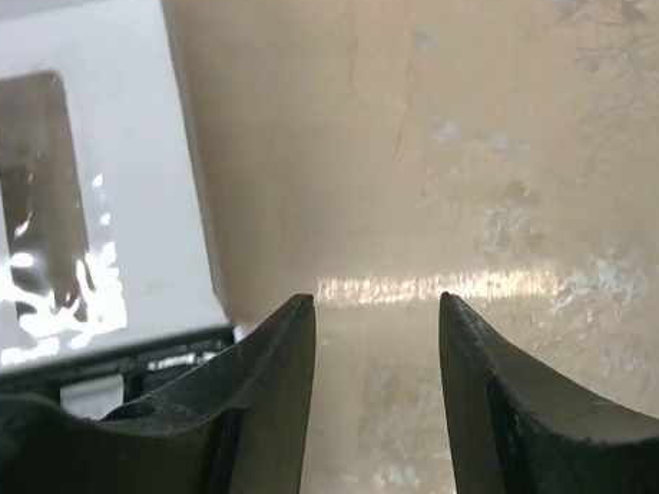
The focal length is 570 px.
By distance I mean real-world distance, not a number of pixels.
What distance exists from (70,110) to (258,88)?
12.3cm

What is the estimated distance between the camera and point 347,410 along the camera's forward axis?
0.366 metres

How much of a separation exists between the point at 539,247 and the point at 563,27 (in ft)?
0.532

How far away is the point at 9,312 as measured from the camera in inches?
12.96

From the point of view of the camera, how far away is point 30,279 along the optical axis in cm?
33.1

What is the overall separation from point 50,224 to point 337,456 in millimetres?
222

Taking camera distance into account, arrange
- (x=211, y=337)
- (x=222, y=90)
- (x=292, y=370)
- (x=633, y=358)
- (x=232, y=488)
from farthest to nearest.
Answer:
1. (x=222, y=90)
2. (x=633, y=358)
3. (x=211, y=337)
4. (x=292, y=370)
5. (x=232, y=488)

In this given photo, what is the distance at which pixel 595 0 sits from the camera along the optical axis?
1.282ft

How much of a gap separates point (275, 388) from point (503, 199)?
0.316 meters

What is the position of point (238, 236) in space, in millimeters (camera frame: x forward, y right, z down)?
(389, -61, -7)

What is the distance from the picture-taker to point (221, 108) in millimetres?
403

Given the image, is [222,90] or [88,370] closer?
[88,370]

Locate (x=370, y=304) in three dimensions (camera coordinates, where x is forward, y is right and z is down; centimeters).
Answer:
(37.5, 2.8, 3.8)

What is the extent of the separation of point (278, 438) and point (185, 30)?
38.2cm

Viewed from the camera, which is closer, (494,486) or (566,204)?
(494,486)

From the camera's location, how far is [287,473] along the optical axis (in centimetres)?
10.5

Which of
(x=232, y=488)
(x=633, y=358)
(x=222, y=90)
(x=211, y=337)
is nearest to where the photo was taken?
(x=232, y=488)

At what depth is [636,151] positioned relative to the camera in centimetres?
37.3

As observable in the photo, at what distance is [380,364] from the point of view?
36.8cm

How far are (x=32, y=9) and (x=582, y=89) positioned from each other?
36.1 cm

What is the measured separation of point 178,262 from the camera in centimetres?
32.6

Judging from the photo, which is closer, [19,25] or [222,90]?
[19,25]

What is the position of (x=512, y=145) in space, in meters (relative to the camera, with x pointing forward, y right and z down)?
(0.381, 0.127, -0.071)
